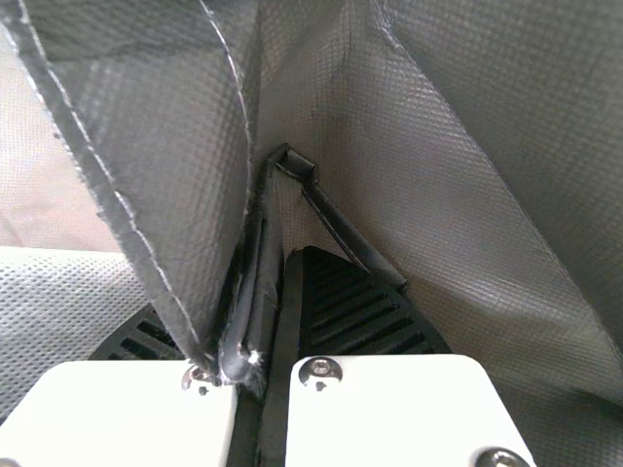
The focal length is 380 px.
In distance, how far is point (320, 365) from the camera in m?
0.070

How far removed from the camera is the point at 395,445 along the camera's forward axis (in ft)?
0.191

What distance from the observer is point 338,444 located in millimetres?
59
